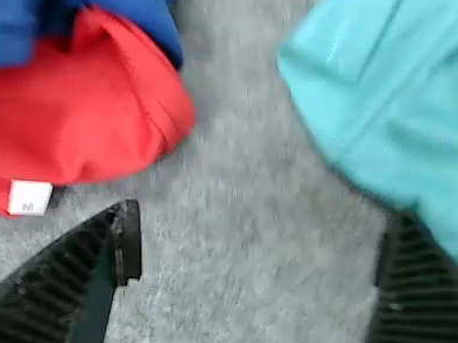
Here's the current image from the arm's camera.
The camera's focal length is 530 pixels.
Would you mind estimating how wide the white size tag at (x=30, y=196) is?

16 mm

